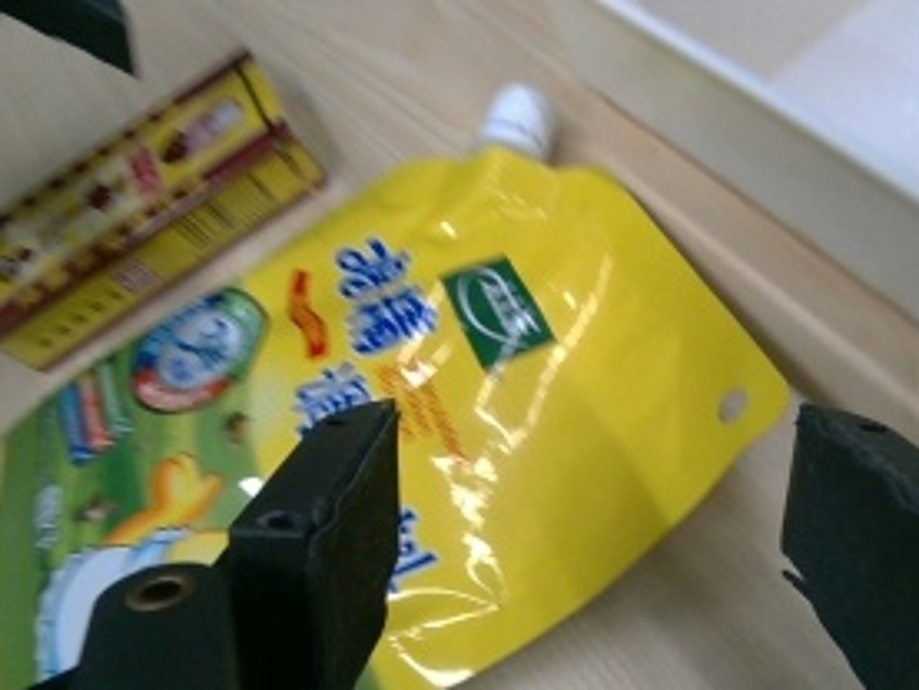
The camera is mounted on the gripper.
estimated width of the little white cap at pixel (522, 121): 0.7 in.
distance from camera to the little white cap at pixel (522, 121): 7.9 in.
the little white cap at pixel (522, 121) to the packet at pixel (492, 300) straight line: 2.3 in.
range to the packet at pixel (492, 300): 7.1 in.
